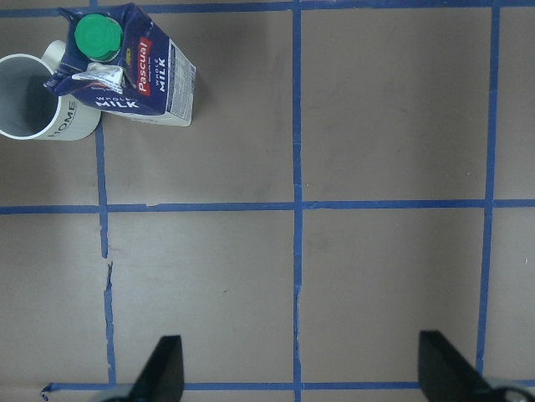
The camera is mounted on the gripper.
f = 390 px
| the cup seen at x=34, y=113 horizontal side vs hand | left |
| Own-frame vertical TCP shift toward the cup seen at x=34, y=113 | up |
